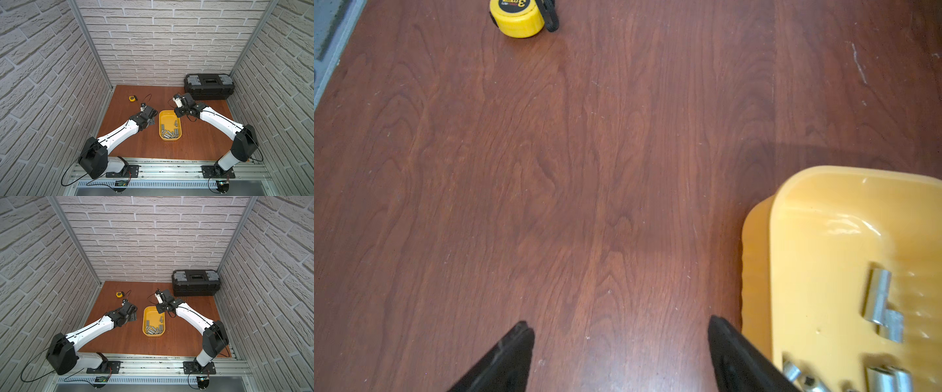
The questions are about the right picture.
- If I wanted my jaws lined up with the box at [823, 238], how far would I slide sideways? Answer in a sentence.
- To line the gripper up with the box at [823, 238], it needs to move 20 cm to the right.
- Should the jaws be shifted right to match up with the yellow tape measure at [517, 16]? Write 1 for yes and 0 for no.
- 0
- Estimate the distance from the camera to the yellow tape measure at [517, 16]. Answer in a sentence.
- The depth of the yellow tape measure at [517, 16] is 25 cm.
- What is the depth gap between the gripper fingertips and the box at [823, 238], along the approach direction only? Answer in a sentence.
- In the pointing direction, the distance still to close between the jaws and the box at [823, 238] is 12 cm.
